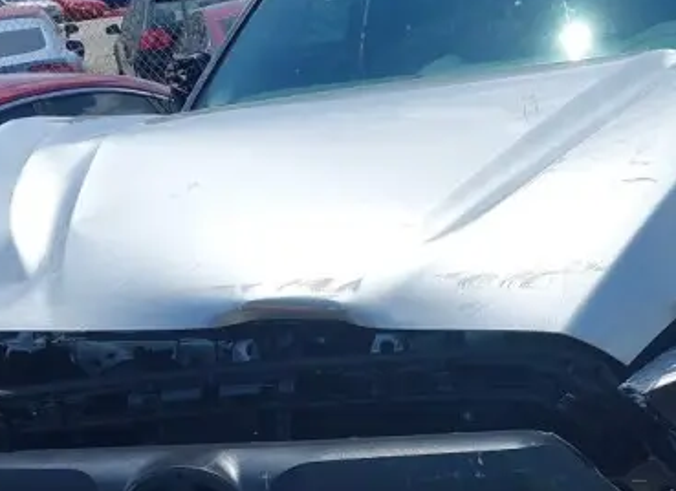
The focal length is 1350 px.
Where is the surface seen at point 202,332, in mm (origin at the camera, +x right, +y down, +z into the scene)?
(-210, 137, 2153)

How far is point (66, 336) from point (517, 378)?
0.76 meters

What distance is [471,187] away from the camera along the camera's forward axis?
2.25m

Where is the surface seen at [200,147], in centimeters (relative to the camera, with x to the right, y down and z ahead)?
(-27, -19, 273)

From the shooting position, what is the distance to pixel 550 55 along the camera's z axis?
3.40 metres

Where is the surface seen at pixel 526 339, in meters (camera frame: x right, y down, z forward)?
(0.27, 0.14, 1.94)

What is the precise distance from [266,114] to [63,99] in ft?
10.3

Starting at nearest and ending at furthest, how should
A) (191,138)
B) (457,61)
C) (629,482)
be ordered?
(629,482), (191,138), (457,61)

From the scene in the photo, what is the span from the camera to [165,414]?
2158 millimetres

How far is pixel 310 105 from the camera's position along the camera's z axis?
10.5 ft

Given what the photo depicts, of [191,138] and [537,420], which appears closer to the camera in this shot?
[537,420]

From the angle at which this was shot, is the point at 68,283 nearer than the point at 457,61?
Yes

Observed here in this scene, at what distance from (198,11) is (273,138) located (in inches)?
461

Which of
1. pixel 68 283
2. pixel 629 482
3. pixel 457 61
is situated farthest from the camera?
pixel 457 61

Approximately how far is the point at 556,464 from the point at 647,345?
0.23m

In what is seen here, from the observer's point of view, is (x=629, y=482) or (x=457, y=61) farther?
(x=457, y=61)

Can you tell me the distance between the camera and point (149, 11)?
53.5ft

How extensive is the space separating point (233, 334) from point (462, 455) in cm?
43

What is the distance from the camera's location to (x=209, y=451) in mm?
2053

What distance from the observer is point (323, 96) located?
3472 millimetres

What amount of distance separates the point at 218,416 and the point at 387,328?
1.10 ft

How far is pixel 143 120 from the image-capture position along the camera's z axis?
133 inches

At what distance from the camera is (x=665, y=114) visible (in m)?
2.44
